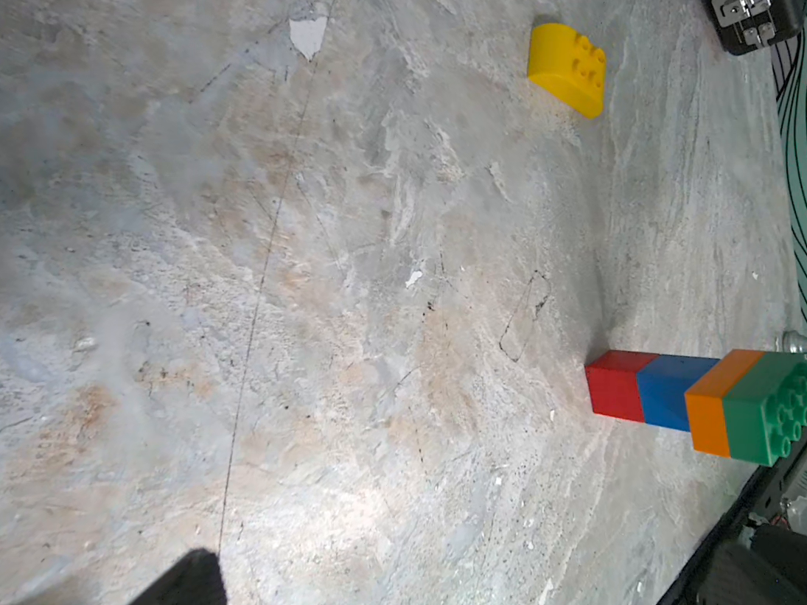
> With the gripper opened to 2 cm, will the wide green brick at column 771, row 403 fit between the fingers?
nope
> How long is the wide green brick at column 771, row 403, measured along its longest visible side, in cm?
Based on the photo, the length of the wide green brick at column 771, row 403 is estimated at 6.5 cm.
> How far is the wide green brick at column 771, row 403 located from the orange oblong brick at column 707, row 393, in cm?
Measured point to point, the wide green brick at column 771, row 403 and the orange oblong brick at column 707, row 393 are 2.9 cm apart.
